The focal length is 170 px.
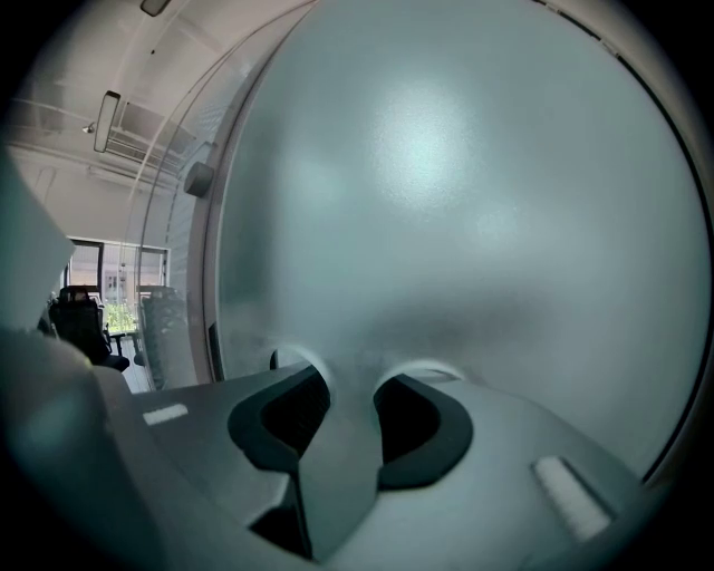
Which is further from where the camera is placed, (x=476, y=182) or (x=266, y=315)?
(x=266, y=315)

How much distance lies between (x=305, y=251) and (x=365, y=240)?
1.46 inches

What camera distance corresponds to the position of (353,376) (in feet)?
0.321

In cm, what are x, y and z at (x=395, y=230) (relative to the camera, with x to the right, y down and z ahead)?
(2.2, -2.8, 9.0)

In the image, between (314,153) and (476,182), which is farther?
(314,153)

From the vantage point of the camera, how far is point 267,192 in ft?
0.337

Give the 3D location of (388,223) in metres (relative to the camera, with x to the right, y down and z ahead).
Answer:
(0.019, -0.032, 0.090)

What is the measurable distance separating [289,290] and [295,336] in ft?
0.098

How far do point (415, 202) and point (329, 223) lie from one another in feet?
0.167

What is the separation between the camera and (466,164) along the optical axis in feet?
0.250

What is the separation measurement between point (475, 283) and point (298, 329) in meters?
0.109

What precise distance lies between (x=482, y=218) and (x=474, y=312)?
0.177 feet

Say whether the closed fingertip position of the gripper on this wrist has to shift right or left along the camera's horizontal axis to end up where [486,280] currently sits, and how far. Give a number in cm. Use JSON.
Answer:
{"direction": "right", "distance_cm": 8.1}

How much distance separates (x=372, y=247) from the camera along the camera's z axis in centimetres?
9.3

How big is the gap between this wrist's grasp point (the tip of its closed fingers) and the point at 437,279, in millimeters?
78

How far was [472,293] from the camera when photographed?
8.3 cm

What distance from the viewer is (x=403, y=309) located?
0.090 metres

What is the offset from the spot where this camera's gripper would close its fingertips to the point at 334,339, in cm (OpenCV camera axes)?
(-0.6, -1.8, -0.9)

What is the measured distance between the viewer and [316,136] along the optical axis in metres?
0.096

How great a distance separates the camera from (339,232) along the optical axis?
0.314ft

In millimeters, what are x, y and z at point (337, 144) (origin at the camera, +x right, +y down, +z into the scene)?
(-12, -91, 94)

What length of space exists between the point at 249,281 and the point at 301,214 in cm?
5.9

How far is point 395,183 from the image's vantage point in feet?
0.289

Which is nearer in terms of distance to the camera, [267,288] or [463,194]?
[463,194]
